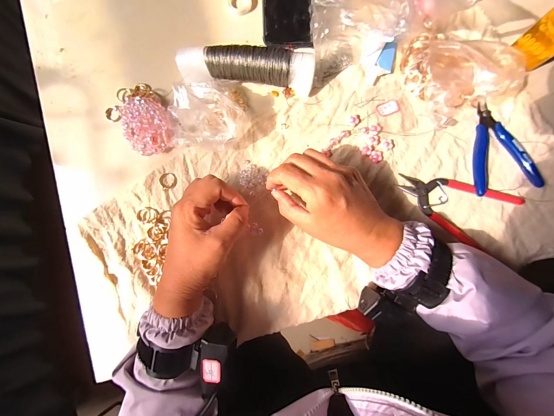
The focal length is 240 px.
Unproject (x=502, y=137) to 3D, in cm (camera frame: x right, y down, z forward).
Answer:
(28.6, -8.9, 30.7)

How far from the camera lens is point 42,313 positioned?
0.68m

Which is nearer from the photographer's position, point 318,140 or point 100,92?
point 318,140

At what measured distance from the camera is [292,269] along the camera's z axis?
0.31m

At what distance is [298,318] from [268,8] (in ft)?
1.32

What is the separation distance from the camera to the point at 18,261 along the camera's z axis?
2.214ft

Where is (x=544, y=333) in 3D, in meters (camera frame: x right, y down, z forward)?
(0.252, 0.118, 0.227)

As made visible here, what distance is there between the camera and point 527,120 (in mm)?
307

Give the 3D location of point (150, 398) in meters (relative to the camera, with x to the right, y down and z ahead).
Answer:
(-0.129, 0.195, 0.247)

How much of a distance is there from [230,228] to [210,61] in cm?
22.0

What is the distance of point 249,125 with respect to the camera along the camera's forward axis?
331 mm

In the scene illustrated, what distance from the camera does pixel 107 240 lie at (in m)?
0.33

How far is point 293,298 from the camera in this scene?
0.31 metres

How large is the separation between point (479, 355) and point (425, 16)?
41.6cm

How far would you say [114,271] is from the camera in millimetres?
322

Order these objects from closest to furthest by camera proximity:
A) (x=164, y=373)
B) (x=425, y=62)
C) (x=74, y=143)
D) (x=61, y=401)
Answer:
(x=164, y=373), (x=425, y=62), (x=74, y=143), (x=61, y=401)

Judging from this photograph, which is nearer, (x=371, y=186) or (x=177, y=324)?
(x=177, y=324)

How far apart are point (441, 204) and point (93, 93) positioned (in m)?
0.51

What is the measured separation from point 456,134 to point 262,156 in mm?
255

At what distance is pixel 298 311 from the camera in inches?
12.13

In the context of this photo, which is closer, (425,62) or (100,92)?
(425,62)

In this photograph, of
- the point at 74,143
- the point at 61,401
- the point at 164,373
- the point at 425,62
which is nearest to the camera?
the point at 164,373
